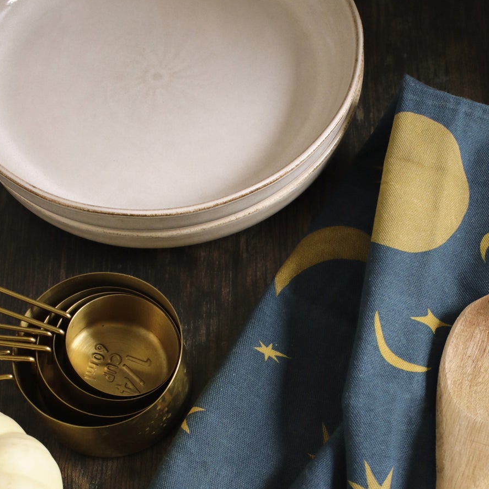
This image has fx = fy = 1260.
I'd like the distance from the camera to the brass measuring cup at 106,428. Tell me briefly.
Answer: 21.1 inches, roughly.
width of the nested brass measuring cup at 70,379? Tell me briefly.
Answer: 2.0 inches
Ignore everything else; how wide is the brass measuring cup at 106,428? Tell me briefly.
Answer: About 3.2 inches across.
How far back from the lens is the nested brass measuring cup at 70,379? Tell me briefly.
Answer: 21.3 inches, roughly.
